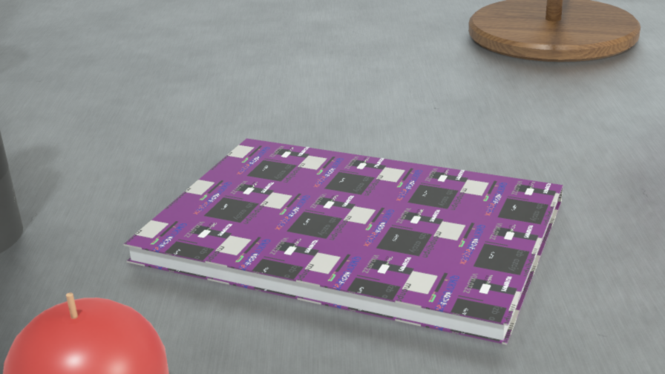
Operator: In this picture, how far from the camera is the book @ (x=360, y=235)? Use a full sentence.
Robot: Relative to the camera, the book @ (x=360, y=235) sits at a depth of 46.1 centimetres.
Operator: I need to know: is point (x=475, y=176) over 30 centimetres from the camera?
Robot: yep
Operator: What's nearer the camera in this picture, point (x=410, y=216) or point (x=177, y=358)? Use a full sentence.
Robot: In this photo, of point (x=410, y=216) and point (x=177, y=358), the one closer to the camera is point (x=177, y=358).
Operator: Please estimate how far the book @ (x=360, y=235) lies from point (x=475, y=176). Use a full sentence.
Robot: The book @ (x=360, y=235) and point (x=475, y=176) are 9.3 centimetres apart.
